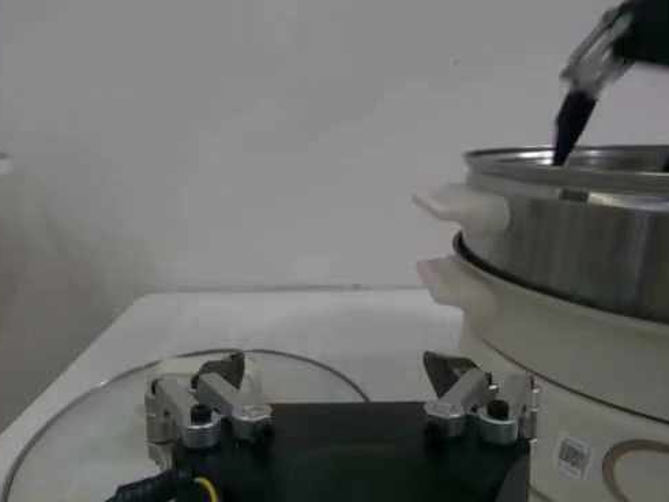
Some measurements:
whether the point at (518, 270) is farther from the viewer than the point at (635, 214)

yes

whether the point at (553, 27) is farther from the viewer than the point at (70, 459)

yes

Distance of the point at (634, 193) from the lens? Answer in centimetres.

~22 centimeters

How far away does the point at (605, 463) sit from the point where this was shot? Answer in centimetres.

~25 centimeters

40 centimeters: is the point at (611, 182) farther than that from the camera?

no

